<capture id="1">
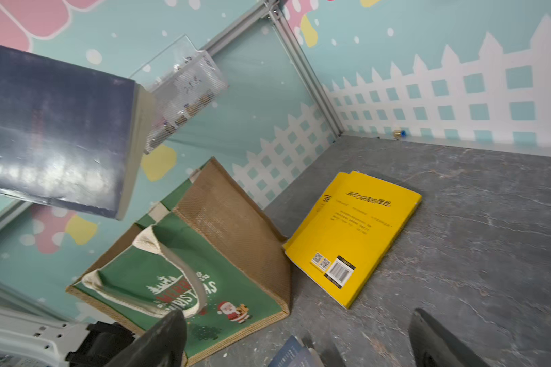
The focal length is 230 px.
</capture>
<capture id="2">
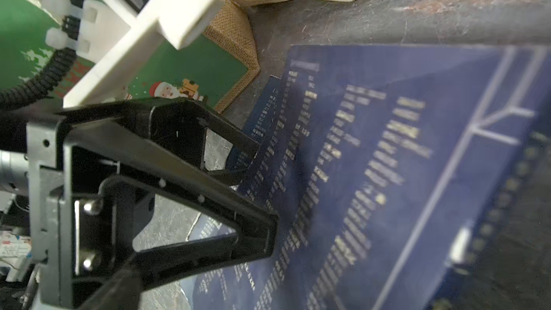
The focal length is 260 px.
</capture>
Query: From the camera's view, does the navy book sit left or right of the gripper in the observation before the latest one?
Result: Left.
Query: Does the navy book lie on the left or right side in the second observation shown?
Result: Right.
